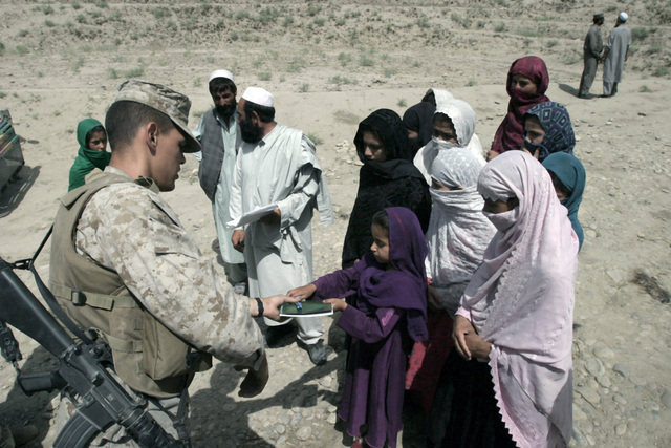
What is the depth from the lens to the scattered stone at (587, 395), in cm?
295.0
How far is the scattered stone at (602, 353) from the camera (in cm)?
327.1
